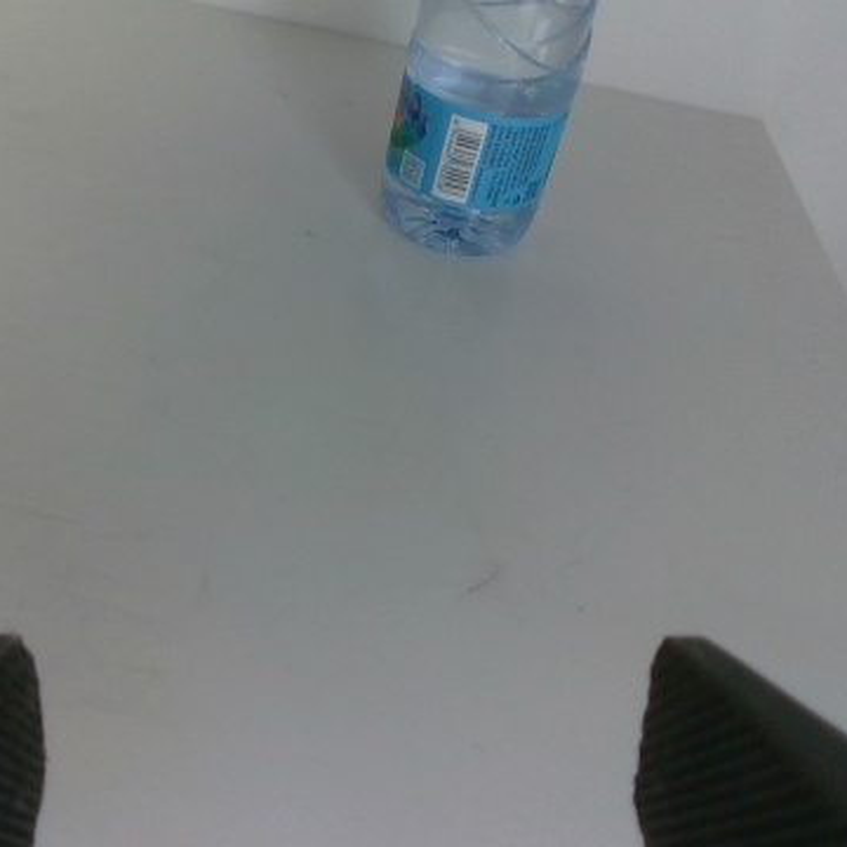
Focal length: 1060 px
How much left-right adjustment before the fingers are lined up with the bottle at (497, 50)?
Right: 6.5 centimeters
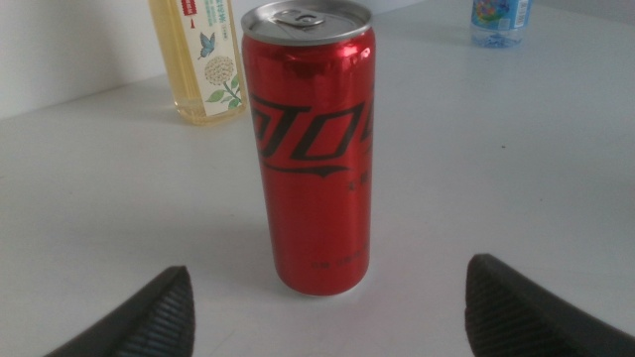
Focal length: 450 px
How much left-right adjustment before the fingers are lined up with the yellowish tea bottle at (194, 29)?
Left: 10.4 centimeters
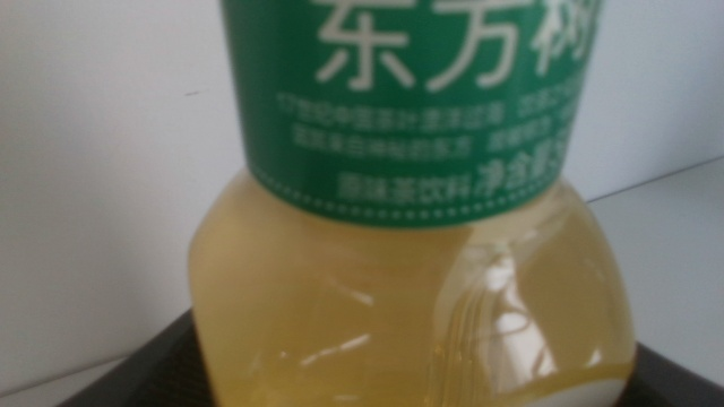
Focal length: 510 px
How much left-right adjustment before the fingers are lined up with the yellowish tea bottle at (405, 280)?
Right: 1.7 centimeters
